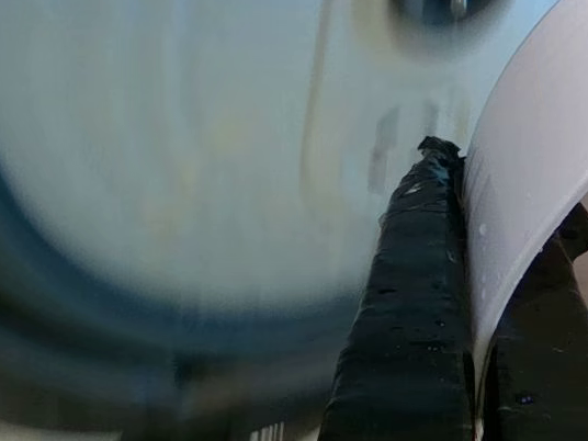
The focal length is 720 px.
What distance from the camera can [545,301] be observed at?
0.310 feet

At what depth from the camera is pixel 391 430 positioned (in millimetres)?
78

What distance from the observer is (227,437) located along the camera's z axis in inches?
10.05

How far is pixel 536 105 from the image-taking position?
4.08 inches

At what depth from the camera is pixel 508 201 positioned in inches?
3.92

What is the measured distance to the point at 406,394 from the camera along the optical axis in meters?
0.083

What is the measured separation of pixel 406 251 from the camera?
108 mm
